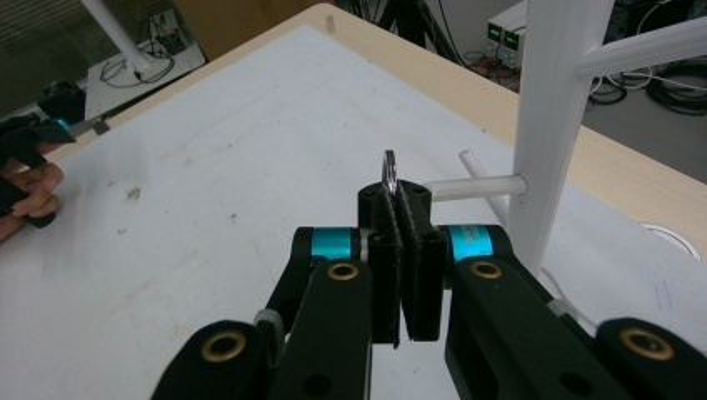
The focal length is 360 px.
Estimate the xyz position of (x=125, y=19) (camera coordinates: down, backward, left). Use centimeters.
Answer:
(-102.9, -204.8, 129.5)

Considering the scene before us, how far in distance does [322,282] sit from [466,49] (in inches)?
68.25

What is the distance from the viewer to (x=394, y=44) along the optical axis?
0.530m

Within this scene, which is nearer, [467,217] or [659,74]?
[467,217]

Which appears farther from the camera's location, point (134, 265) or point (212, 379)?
point (134, 265)

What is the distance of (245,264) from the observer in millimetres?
327

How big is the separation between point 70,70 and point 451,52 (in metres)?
2.306

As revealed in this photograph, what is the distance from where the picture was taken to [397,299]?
0.082 meters

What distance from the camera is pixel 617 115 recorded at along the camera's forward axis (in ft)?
4.184

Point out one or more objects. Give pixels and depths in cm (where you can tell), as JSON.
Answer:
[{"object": "thin silvery metal ring", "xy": [387, 174]}, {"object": "white plastic peg stand", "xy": [546, 125], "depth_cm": 12.2}]

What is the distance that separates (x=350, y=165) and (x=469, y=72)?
0.207m

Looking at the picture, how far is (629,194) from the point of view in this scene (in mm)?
297

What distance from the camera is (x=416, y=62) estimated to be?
48.9cm

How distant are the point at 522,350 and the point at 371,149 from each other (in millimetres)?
337

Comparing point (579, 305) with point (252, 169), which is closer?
point (579, 305)

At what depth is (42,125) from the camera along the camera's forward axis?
0.382m

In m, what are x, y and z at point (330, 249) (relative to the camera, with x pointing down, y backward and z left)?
(0.012, -0.087, 0.005)

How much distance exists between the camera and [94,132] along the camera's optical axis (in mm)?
579
